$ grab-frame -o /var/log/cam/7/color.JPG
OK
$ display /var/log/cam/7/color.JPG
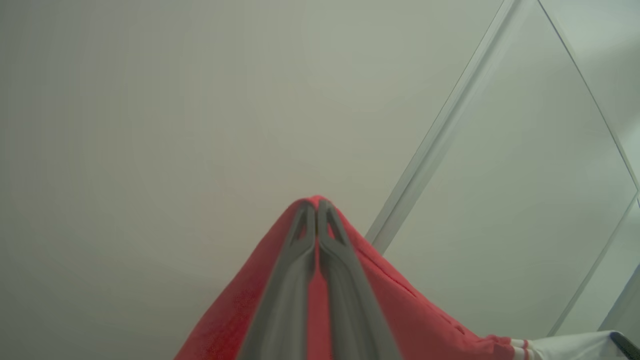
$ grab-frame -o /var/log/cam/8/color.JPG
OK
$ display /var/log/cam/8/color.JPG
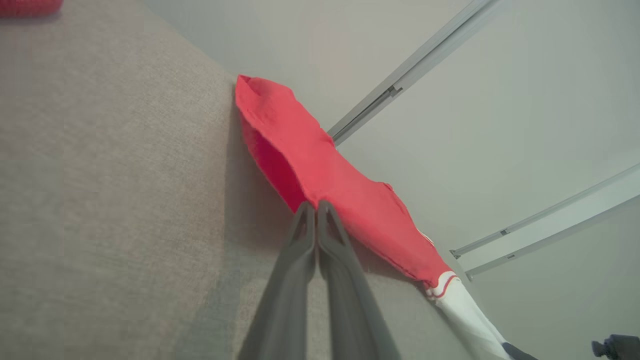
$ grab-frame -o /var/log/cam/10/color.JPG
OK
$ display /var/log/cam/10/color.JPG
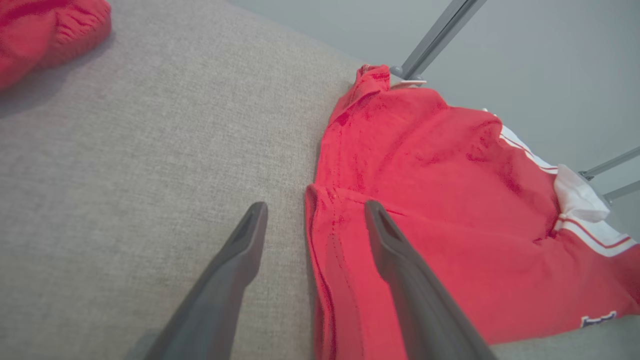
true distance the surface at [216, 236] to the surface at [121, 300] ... 4.1 cm
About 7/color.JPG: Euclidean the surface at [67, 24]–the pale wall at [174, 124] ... 14.6 cm
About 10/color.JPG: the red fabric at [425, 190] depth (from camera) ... 19.2 cm
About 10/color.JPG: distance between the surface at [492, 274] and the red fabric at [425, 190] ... 7.5 cm
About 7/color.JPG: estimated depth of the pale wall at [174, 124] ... 31.8 cm
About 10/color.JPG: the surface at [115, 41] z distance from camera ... 14.2 cm
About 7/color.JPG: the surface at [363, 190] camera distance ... 45.4 cm
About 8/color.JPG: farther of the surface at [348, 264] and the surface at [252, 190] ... the surface at [252, 190]
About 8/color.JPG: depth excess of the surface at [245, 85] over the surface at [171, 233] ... 14.7 cm
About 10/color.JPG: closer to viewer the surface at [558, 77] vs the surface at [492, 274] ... the surface at [492, 274]
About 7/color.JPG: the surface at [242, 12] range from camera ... 29.4 cm
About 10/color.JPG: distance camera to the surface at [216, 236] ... 11.4 cm
